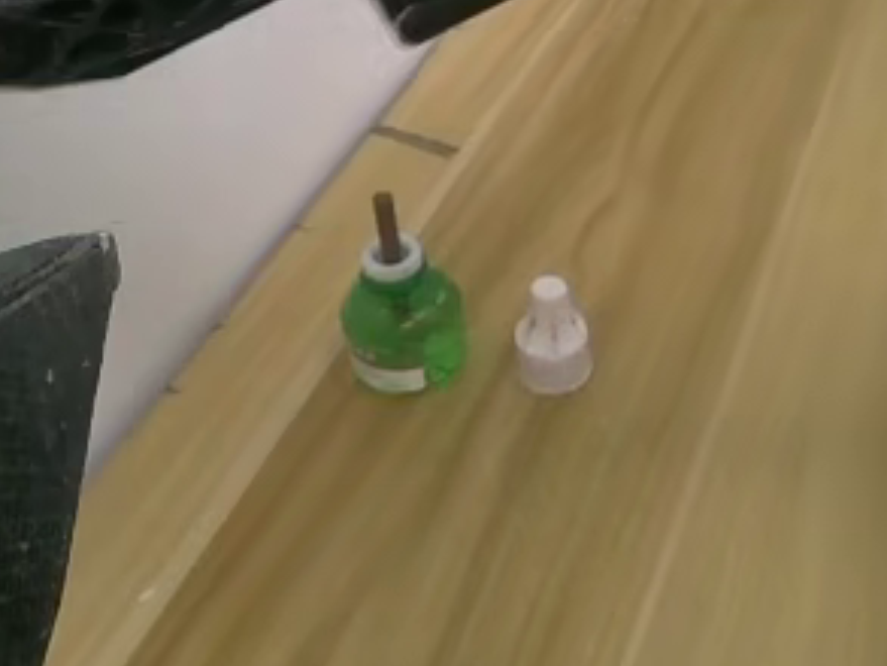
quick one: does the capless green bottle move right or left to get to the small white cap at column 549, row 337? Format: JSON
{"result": "right"}

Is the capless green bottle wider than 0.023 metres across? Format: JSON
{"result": true}

